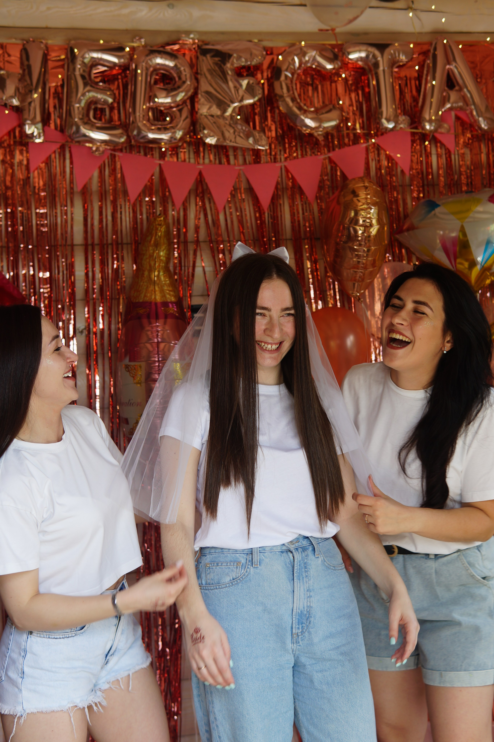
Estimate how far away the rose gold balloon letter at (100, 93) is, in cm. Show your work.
Edges: (98, 43), (94, 145)
Actual span: about 34.2 cm
Span in pixels = sqrt((98 - 94)^2 + (145 - 43)^2) = 102 px
Focal length: about 930 px
Depth = focal length * actual span / span in pixels = 930 * 34.2 / 102 = 311.8 cm
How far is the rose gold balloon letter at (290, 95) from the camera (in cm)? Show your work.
Edges: (307, 44), (307, 132)
Actual span: about 30.7 cm
Span in pixels = 132 - 44 = 88 px
Depth = focal length * actual span / span in pixels = 930 * 30.7 / 88 = 324.4 cm
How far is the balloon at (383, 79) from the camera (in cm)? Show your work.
Edges: (384, 44), (384, 129)
Actual span: about 30.0 cm
Span in pixels = 129 - 44 = 85 px
Depth = focal length * actual span / span in pixels = 930 * 30.0 / 85 = 328.2 cm
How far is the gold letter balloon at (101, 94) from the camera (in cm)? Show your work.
Edges: (98, 43), (94, 146)
Actual span: about 34.5 cm
Span in pixels = sqrt((98 - 94)^2 + (146 - 43)^2) = 103 px
Depth = focal length * actual span / span in pixels = 930 * 34.5 / 103 = 311.5 cm
